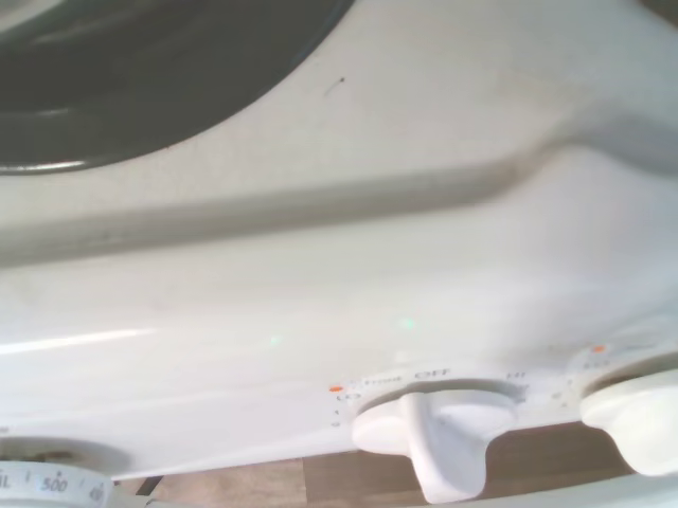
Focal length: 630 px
Depth comparison of point (246, 194) and point (337, 415): the farther is point (337, 415).
Between point (564, 236) and point (626, 412), the greater distance from the camera belongs to point (626, 412).
Along the camera's viewing axis, point (322, 213) is 15 cm out.
In the real scene, point (246, 194) and point (412, 196) are separated by 4 cm, point to point.
